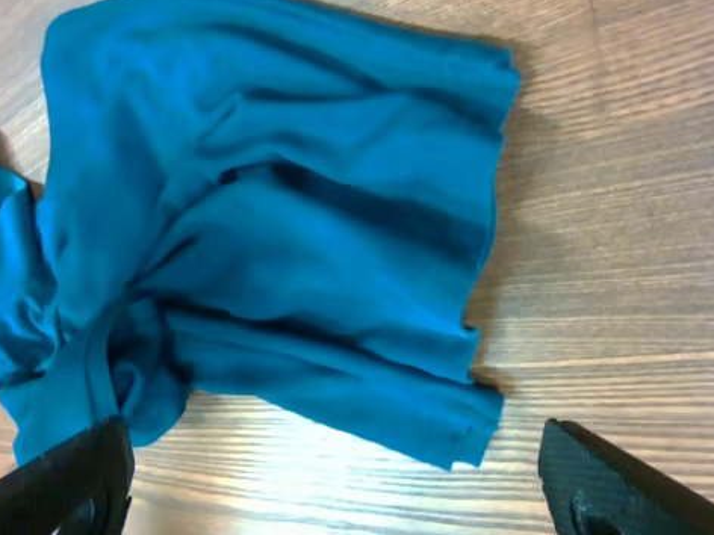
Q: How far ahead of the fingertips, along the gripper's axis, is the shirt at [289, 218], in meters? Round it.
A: Approx. 0.20m
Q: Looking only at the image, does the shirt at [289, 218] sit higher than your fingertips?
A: Yes
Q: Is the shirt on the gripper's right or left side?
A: Left
